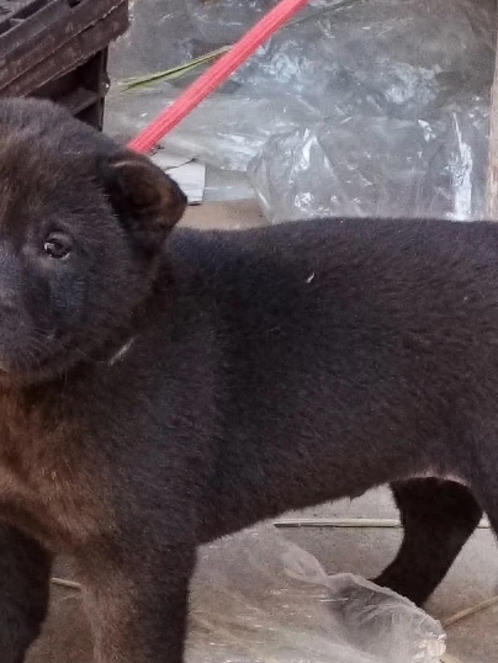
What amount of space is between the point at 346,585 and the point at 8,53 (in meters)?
1.19

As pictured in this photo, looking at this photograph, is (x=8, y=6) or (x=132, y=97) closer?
(x=8, y=6)

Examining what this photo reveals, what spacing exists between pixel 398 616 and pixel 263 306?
0.82m

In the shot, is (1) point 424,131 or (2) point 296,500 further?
(1) point 424,131

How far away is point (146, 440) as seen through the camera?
2.40 meters

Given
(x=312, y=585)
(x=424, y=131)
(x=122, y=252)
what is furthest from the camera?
(x=424, y=131)

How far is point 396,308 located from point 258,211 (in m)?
2.16

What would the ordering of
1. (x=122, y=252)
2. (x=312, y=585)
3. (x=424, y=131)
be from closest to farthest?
(x=122, y=252)
(x=312, y=585)
(x=424, y=131)

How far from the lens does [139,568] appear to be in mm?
2401

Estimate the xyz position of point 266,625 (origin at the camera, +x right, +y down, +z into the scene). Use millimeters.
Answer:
(34, 559, 3097)

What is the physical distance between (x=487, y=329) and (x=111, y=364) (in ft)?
2.11

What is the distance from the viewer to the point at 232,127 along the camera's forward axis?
493 centimetres

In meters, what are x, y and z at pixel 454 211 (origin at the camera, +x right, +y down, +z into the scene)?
(0.56, -0.33, 4.54)

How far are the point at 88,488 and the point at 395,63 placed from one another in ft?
9.73

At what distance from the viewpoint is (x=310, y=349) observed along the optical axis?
258 cm

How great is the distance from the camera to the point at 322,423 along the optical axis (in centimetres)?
260

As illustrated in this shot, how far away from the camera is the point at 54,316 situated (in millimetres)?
2228

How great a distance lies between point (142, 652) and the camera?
7.99 ft

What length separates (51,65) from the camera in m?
2.94

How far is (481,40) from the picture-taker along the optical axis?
202 inches

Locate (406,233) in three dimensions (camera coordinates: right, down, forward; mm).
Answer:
(256, -159, 2689)

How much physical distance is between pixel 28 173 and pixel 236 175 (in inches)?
105

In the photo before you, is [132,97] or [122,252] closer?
[122,252]
